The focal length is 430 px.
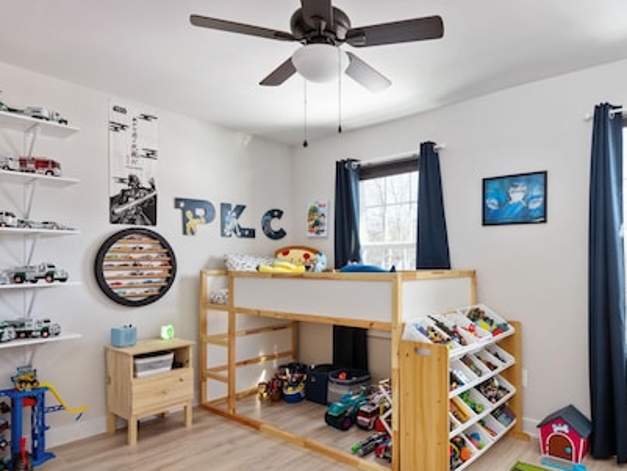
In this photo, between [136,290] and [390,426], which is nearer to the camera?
[390,426]

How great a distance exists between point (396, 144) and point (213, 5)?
6.45 feet

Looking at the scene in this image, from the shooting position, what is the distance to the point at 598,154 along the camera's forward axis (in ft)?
8.52

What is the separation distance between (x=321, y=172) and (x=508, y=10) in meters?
2.51

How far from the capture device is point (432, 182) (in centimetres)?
344

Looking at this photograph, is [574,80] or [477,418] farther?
[574,80]

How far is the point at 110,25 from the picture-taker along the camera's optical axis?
8.34 ft

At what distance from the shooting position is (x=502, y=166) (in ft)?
10.2

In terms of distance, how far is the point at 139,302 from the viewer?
11.7ft

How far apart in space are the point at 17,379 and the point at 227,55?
240 cm

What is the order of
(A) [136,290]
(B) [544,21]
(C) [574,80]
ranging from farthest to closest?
(A) [136,290]
(C) [574,80]
(B) [544,21]

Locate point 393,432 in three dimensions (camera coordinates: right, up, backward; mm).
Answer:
(472, -1152, -2411)

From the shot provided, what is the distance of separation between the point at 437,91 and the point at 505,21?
0.93 metres

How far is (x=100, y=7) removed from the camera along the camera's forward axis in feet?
7.78

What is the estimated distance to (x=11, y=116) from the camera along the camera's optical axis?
288 cm

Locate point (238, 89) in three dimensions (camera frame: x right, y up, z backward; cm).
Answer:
(-52, 104, -330)

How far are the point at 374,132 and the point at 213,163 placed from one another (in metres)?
1.50

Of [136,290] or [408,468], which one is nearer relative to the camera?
[408,468]

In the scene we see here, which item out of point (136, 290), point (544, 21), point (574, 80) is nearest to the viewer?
point (544, 21)

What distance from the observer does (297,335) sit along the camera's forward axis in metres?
4.45

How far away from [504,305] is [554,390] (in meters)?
0.67

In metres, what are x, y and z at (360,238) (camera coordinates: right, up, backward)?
(0.46, -0.04, -4.05)

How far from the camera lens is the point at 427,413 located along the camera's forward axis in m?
2.22
